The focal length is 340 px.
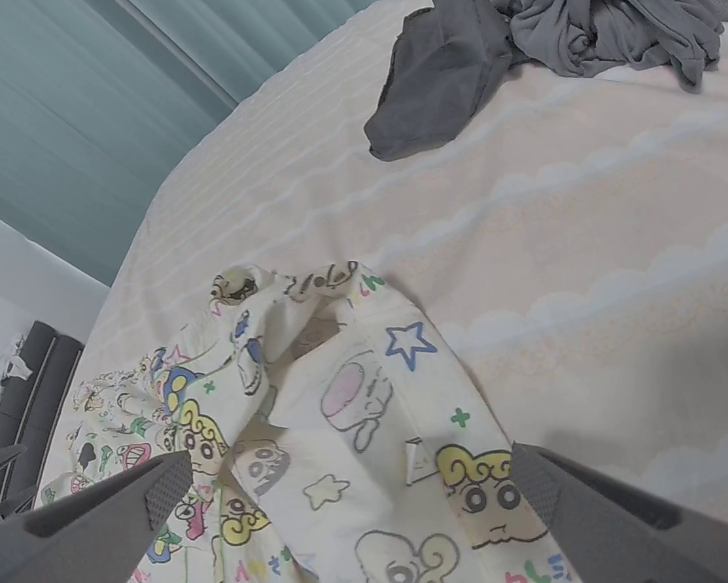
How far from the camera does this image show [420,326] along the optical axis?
16.8cm

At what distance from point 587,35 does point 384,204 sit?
0.644 feet

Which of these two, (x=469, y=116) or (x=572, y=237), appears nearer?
(x=572, y=237)

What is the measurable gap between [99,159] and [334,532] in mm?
1879

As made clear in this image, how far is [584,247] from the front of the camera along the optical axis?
0.146 metres

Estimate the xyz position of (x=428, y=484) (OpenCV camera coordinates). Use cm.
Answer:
(2.6, 7.5, 12.2)

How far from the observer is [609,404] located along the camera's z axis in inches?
4.34

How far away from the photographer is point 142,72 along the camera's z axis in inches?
40.85

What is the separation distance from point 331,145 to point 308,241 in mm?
149

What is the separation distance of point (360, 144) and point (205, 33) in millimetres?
1173

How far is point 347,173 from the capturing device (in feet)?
1.022

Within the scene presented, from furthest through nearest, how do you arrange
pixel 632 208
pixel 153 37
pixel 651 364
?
1. pixel 153 37
2. pixel 632 208
3. pixel 651 364

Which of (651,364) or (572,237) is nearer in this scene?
(651,364)

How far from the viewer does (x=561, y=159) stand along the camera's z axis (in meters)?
0.176

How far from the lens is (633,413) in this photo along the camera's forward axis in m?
0.103

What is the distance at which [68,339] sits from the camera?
1.636 metres

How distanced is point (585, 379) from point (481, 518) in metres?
0.067

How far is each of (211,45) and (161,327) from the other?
118.3 centimetres

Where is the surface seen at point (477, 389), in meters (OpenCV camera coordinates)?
(0.051, 0.043, 0.144)

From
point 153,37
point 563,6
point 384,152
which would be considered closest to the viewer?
point 563,6

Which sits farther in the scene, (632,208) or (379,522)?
(632,208)

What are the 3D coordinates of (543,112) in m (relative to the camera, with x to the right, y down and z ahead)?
(0.125, -0.122, 0.202)

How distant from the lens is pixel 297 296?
0.180m
